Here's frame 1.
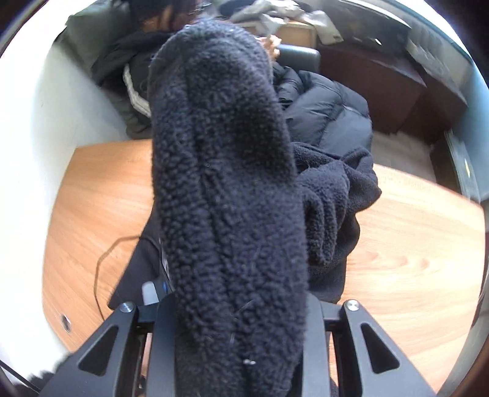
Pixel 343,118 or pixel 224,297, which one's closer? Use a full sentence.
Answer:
Between pixel 224,297 and pixel 343,118, the one that comes first in depth is pixel 224,297.
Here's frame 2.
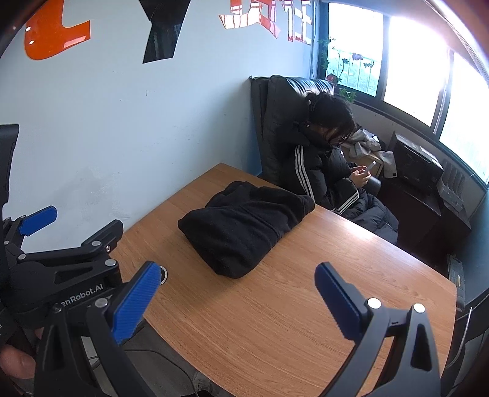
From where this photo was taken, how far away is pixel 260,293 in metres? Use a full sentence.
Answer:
In camera coordinates, pixel 260,293 has a depth of 0.452 metres.
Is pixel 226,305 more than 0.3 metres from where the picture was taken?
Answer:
Yes
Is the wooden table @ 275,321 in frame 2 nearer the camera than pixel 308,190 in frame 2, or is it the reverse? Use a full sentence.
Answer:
The nearer to the camera, of the wooden table @ 275,321 in frame 2 and pixel 308,190 in frame 2, is the wooden table @ 275,321 in frame 2.
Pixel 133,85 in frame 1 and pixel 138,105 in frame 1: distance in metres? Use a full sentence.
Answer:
The segment joining pixel 133,85 in frame 1 and pixel 138,105 in frame 1 has a length of 0.058 metres.
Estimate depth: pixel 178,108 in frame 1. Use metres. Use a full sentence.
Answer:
The depth of pixel 178,108 in frame 1 is 0.060 metres.
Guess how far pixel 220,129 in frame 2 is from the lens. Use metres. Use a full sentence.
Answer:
The estimated depth of pixel 220,129 in frame 2 from the camera is 0.791 metres.
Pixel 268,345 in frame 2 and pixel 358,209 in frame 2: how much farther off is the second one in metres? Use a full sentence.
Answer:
The camera's distance to pixel 358,209 in frame 2 is greater than its distance to pixel 268,345 in frame 2 by 0.447 metres.
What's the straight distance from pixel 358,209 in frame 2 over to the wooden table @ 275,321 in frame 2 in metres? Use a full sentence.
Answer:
The Euclidean distance from pixel 358,209 in frame 2 to the wooden table @ 275,321 in frame 2 measures 0.708 metres.
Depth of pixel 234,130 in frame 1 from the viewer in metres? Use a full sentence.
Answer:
The camera is separated from pixel 234,130 in frame 1 by 0.062 metres.
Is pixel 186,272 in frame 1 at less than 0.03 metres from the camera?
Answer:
No
